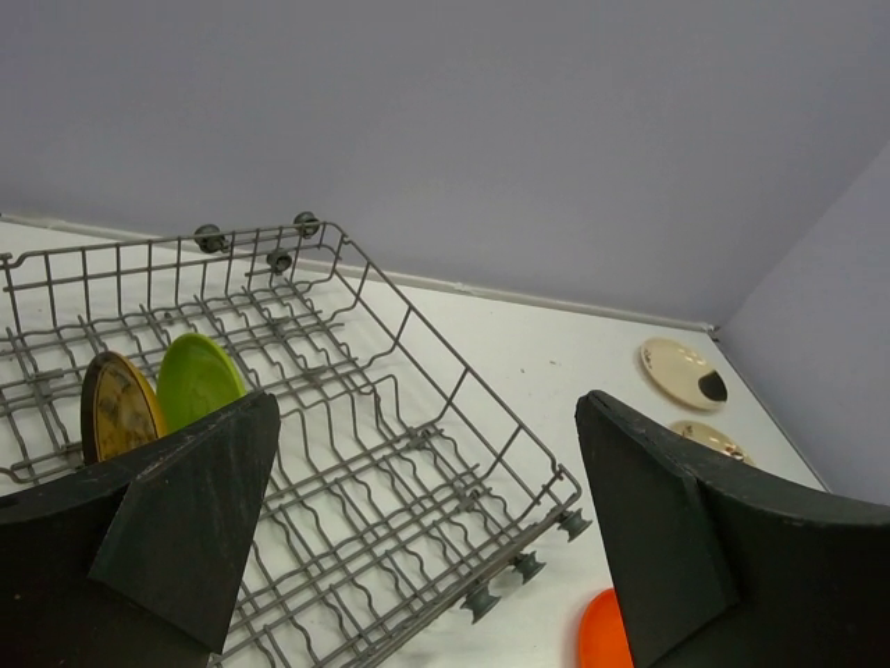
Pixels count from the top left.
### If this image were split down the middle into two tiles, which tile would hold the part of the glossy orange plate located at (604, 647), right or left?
right

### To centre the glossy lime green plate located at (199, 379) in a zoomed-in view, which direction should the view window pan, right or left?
left

